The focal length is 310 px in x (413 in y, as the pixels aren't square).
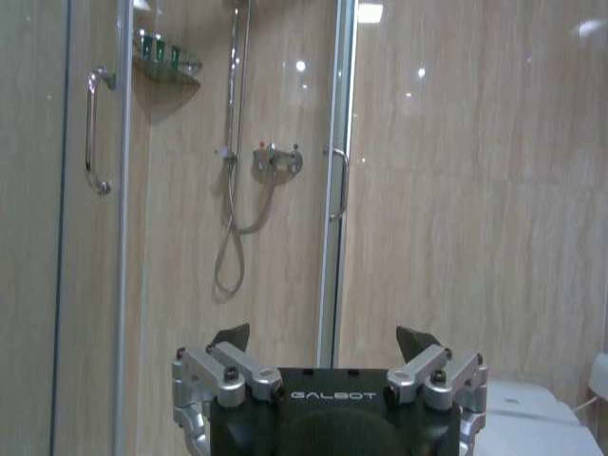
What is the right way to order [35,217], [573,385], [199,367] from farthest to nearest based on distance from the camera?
[573,385] > [35,217] > [199,367]

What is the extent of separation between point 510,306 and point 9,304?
155.3cm

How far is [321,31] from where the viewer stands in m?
1.323

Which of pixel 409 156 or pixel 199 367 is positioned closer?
pixel 199 367

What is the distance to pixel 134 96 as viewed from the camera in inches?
48.15

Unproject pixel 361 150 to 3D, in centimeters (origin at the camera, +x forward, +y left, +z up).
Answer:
(130.7, -22.1, 25.4)

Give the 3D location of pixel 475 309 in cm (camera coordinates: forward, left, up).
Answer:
(127.2, -68.6, -24.3)

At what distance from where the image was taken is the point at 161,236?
1.317 m

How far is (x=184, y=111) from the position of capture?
1329 mm

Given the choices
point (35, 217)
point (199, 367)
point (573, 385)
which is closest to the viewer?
point (199, 367)

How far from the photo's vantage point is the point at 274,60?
1.326 m

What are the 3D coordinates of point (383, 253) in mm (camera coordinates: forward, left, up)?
(1291, -310, -70)

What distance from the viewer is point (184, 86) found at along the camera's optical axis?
1.331m

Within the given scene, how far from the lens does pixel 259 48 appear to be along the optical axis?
4.357ft

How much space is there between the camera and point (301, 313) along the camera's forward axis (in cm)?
129.1

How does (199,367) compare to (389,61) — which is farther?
(389,61)

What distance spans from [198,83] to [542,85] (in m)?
1.455

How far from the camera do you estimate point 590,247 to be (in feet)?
4.152

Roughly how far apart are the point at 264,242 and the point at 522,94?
46.37 inches

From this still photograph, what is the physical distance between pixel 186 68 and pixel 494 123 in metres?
1.300

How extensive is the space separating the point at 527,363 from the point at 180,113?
1.648 metres

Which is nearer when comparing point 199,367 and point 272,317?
point 199,367

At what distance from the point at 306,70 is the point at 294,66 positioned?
0.179 feet
